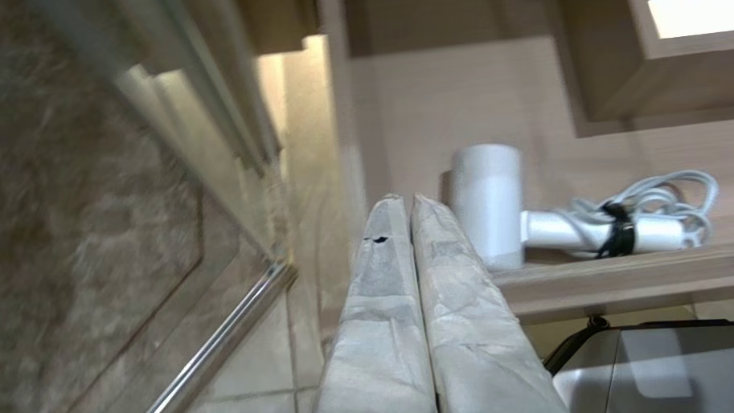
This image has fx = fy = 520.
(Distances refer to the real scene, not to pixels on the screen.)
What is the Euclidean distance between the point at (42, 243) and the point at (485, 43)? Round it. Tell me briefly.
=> Close to 64cm.
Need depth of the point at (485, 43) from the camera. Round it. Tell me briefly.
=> Somewhere near 57cm.
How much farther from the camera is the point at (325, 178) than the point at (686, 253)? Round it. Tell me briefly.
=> Looks like 40cm.
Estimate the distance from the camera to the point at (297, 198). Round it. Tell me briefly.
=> The camera is 78cm from the point at (297, 198).
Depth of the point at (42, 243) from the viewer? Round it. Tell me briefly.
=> 73cm from the camera.
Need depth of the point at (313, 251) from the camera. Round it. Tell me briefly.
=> Depth: 75cm.
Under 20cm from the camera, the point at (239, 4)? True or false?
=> False
